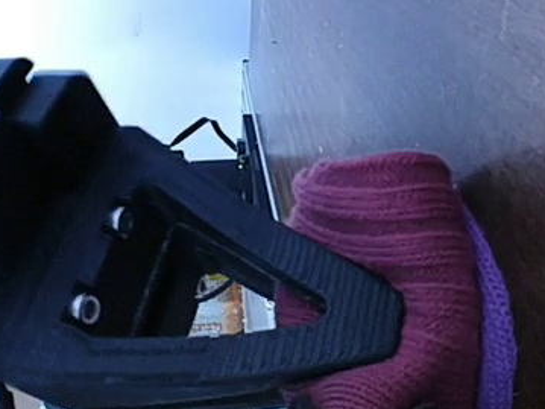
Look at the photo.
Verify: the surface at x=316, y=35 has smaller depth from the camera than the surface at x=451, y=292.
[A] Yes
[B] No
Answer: B
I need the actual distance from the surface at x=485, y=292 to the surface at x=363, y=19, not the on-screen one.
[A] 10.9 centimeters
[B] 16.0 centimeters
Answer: A
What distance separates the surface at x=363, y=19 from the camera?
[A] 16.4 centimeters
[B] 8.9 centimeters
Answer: A
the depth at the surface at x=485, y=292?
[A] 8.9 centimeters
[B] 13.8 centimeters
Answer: A
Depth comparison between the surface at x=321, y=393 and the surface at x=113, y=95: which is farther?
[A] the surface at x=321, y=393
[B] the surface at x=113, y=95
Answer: B
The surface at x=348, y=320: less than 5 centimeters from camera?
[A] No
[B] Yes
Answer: A
